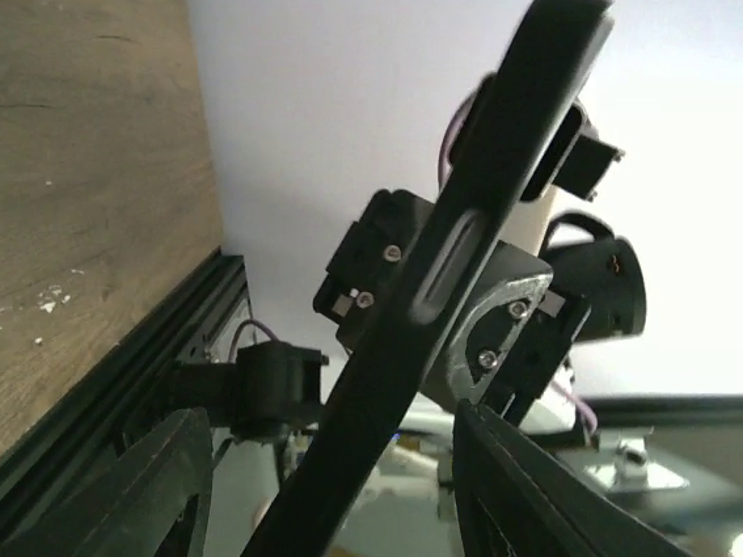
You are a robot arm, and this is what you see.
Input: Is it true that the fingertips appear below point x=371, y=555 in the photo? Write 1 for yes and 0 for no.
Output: 0
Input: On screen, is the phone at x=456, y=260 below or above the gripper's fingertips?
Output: above
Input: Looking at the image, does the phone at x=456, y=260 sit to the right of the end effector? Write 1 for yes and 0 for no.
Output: 1
